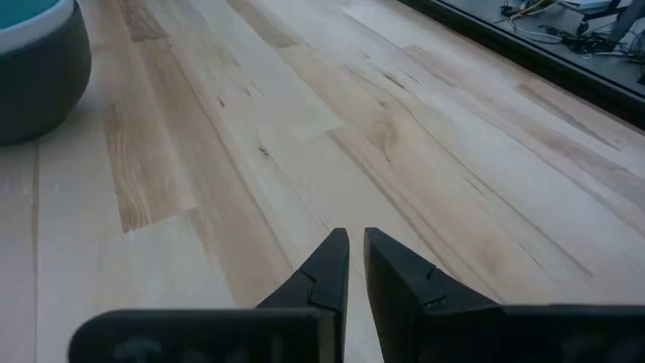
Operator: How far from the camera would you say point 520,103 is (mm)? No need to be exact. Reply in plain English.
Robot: Point 520,103 sits 306 mm from the camera.
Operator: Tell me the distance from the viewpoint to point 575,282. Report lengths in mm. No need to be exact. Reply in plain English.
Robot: Measured from the camera, point 575,282 is 184 mm away.
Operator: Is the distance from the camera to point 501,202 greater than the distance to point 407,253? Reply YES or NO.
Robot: YES.
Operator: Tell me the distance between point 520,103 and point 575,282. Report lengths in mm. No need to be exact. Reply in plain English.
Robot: The 3D distance between point 520,103 and point 575,282 comes to 185 mm.
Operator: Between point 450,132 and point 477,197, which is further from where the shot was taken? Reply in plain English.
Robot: Given point 477,197 and point 450,132, the farther one from the lens is point 450,132.
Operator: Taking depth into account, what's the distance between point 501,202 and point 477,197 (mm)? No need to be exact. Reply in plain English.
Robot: Point 477,197 lies at a distance from point 501,202 of about 16 mm.
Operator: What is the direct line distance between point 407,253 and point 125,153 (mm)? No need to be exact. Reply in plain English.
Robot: The vector from point 407,253 to point 125,153 has a length of 232 mm.
